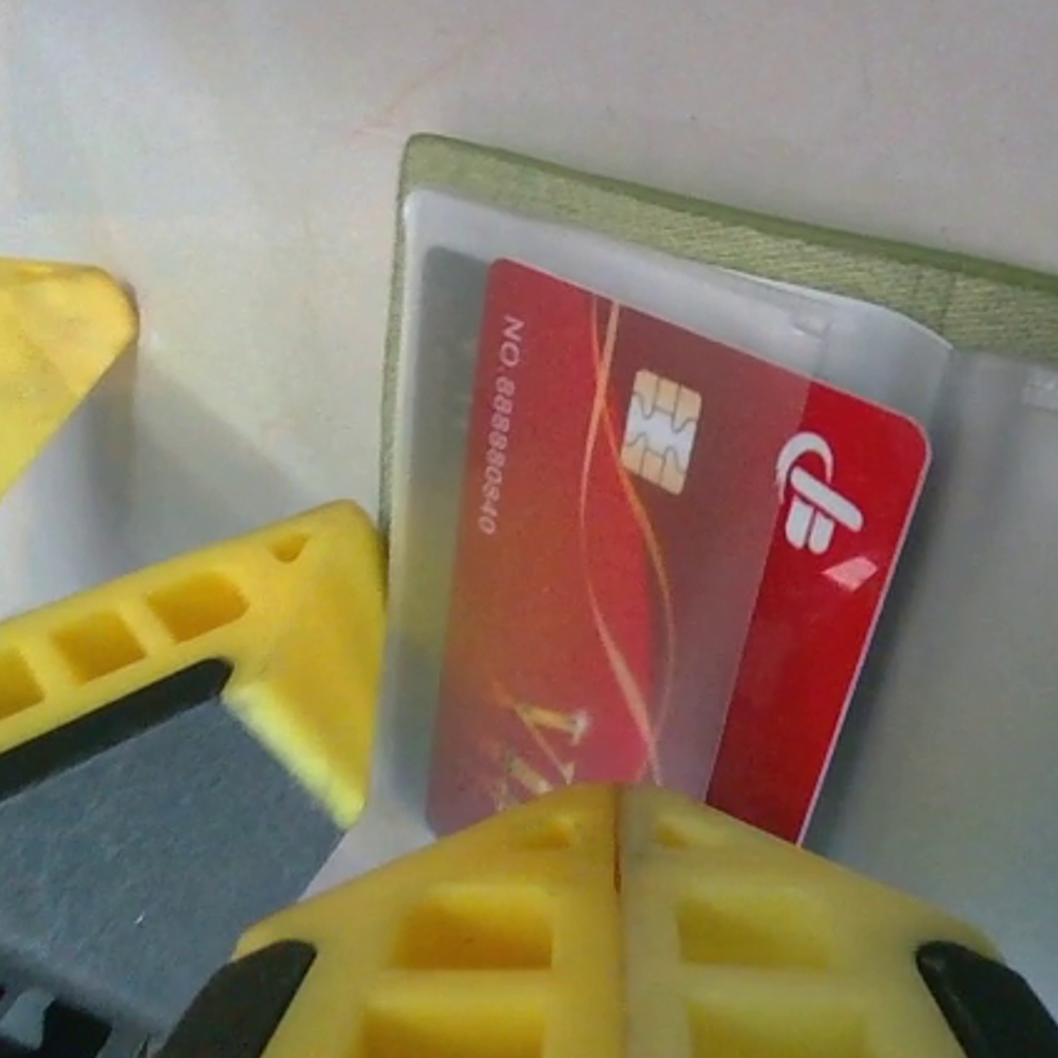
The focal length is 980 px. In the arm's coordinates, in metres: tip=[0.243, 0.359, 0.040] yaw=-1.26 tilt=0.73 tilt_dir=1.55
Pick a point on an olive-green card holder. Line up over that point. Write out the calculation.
Olive-green card holder: pixel (857, 270)
Going straight down, the gripper lands at: (738, 747)
Offset right in the picture ≈ 0.009 m
Offset up in the picture ≈ 0.053 m
Picture right, in the arm's axes = (cos(yaw), sin(yaw)) = (cos(-1.26), sin(-1.26)) = (0.306, -0.952)
Picture up, in the arm's axes = (-sin(yaw), cos(yaw)) = (0.952, 0.306)
Move = offset right × picture right + offset up × picture up = 0.009 × (0.306, -0.952) + 0.053 × (0.952, 0.306) = (0.053, 0.008) m
New position = tip + move = (0.243, 0.359) + (0.053, 0.008) = (0.296, 0.367) m
Distance to move = √(0.053² + 0.008²) = 0.054 m
Lined up before moving (within 0.02 m)? 0.054 ≥ 0.02, so no
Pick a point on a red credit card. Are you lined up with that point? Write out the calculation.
Red credit card: pixel (607, 582)
Going straight down, the gripper lands at: (738, 747)
Offset right in the picture ≈ -0.019 m
Offset up in the picture ≈ 0.016 m
Picture right, in the arm's axes = (cos(yaw), sin(yaw)) = (cos(-1.26), sin(-1.26)) = (0.306, -0.952)
Picture up, in the arm's axes = (-sin(yaw), cos(yaw)) = (0.952, 0.306)
Move = offset right × picture right + offset up × picture up = -0.019 × (0.306, -0.952) + 0.016 × (0.952, 0.306) = (0.009, 0.023) m
New position = tip + move = (0.243, 0.359) + (0.009, 0.023) = (0.252, 0.382) m
Distance to move = √(0.009² + 0.023²) = 0.025 m
Lined up (within 0.02 m)? 0.025 ≥ 0.02, so no
